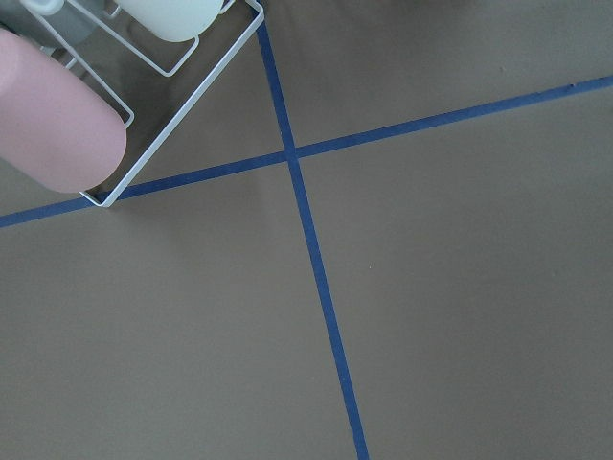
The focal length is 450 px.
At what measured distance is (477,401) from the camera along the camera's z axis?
15.77 inches

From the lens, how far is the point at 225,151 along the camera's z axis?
0.41 meters

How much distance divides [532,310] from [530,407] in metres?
0.09

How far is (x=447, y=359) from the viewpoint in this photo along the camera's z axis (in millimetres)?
402

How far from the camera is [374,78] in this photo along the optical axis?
40.9cm

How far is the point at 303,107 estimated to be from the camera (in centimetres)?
40.8

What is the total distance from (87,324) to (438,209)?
1.093 feet

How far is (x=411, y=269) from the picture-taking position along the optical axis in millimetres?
404

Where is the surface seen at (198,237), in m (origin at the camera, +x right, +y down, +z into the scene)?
(-0.098, 0.004, 0.403)

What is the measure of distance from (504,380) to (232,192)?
299 millimetres

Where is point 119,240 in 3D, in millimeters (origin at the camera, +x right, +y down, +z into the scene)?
(-170, 7, 403)

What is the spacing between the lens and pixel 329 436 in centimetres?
39.9

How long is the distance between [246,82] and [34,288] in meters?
0.27

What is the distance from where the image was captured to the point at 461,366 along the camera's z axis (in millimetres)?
402

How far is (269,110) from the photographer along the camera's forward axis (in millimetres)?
407

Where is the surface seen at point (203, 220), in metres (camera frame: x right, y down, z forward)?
(-0.094, -0.011, 0.404)

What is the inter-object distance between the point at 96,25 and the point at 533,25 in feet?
1.23

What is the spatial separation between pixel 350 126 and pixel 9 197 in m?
0.32
